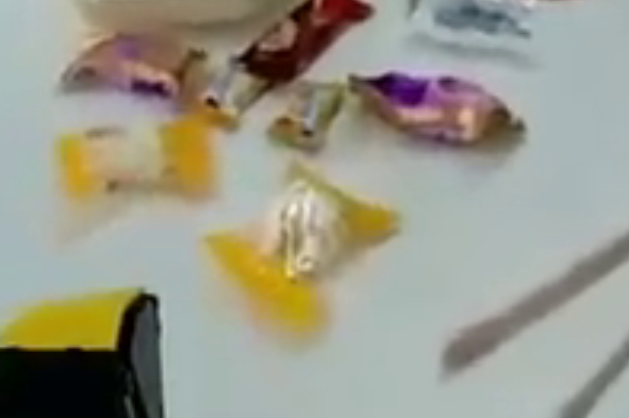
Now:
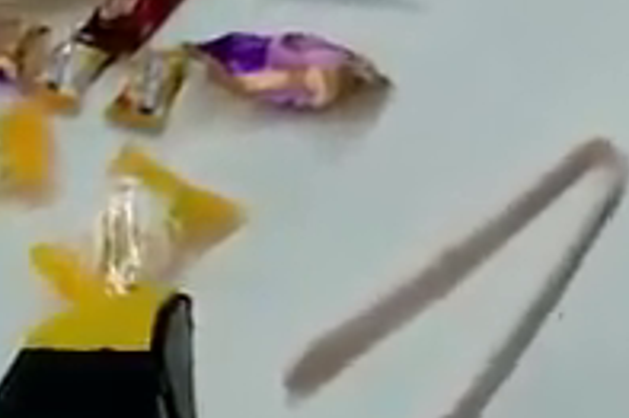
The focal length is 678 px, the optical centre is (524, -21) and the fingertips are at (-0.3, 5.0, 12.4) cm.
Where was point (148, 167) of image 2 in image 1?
[314, 178]
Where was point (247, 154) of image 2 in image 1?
[400, 175]
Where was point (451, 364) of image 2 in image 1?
[580, 354]
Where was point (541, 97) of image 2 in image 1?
out of view
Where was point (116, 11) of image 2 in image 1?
[275, 45]
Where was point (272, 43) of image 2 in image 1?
[430, 83]
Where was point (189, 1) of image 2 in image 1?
[339, 44]
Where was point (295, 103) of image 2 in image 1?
[445, 136]
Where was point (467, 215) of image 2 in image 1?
[596, 235]
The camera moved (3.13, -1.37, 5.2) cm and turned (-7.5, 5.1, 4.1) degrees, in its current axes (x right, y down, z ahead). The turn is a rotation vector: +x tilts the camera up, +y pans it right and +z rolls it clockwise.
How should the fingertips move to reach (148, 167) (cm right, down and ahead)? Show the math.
Match in image 1: (314, 178)
Lens distortion: too large to triangulate
Estimated depth ≈ 21.2 cm
Right of the camera ≈ -13.7 cm
Down from the camera ≈ 6.8 cm
Offset = (right, down, depth) - fingertips = (-13.7, 6.8, 21.2) - (-0.3, 5.0, 12.4) = (-13.4, 1.8, 8.8) cm
Between the fingers? no
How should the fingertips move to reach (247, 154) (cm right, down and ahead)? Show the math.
Match in image 1: (400, 175)
Lens distortion: too large to triangulate
Estimated depth ≈ 23.7 cm
Right of the camera ≈ -10.6 cm
Down from the camera ≈ 6.7 cm
Offset = (right, down, depth) - fingertips = (-10.6, 6.7, 23.7) - (-0.3, 5.0, 12.4) = (-10.3, 1.7, 11.3) cm
Between the fingers? no
